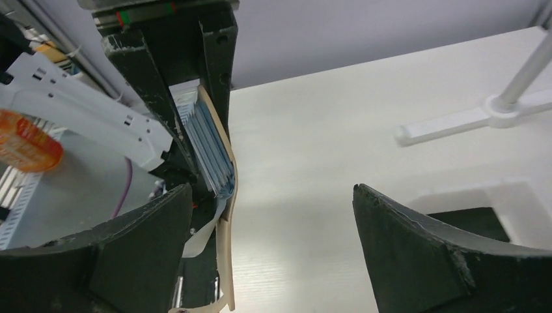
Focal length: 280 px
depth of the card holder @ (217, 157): 0.20 m
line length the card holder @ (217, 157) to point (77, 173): 0.62 m
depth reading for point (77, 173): 0.65 m
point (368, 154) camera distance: 0.51 m
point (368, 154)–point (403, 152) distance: 0.06 m
